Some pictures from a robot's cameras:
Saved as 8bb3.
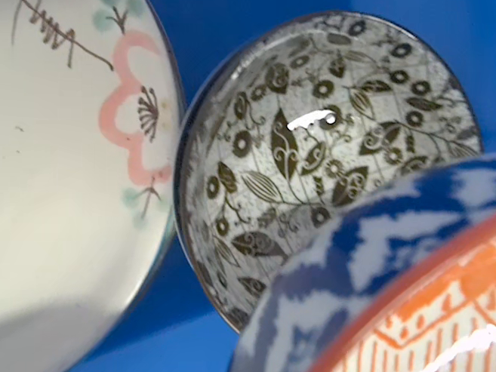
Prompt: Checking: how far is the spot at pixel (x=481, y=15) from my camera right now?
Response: 0.183 meters

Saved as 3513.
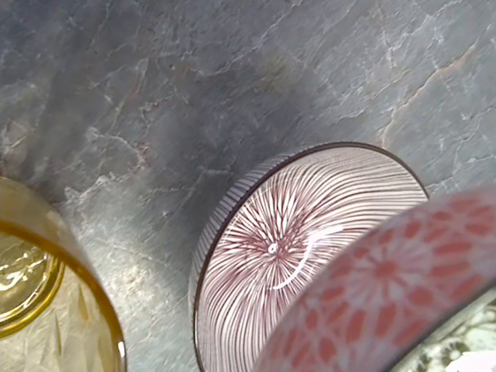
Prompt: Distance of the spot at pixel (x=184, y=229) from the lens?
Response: 0.217 meters

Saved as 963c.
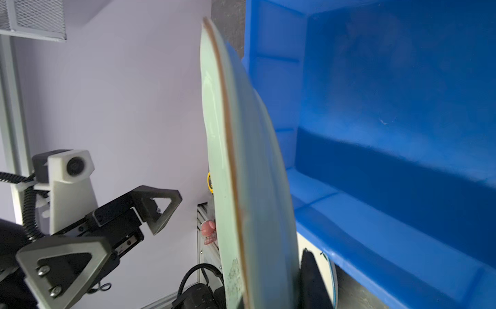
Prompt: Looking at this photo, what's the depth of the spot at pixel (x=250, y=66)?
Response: 0.287 meters

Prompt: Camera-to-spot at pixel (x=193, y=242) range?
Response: 0.854 meters

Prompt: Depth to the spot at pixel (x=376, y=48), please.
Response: 0.225 meters

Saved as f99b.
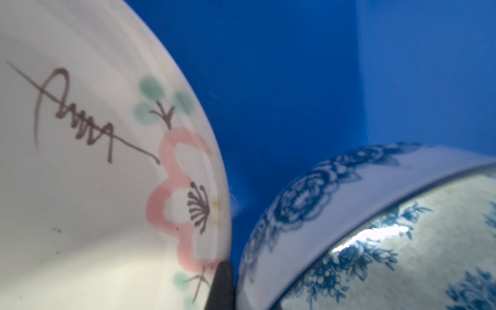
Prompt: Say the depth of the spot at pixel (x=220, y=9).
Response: 0.107 meters

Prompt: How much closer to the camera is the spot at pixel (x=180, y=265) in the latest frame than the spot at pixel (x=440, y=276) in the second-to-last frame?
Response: 0.061 meters

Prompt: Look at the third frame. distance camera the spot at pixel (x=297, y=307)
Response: 0.073 meters

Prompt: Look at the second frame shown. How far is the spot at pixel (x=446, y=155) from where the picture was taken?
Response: 0.276 meters

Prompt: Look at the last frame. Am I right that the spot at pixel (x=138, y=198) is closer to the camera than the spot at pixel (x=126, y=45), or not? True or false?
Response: false

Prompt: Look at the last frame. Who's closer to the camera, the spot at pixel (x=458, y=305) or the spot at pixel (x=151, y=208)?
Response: the spot at pixel (x=151, y=208)

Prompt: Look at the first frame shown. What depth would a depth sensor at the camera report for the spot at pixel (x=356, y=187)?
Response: 0.234 meters

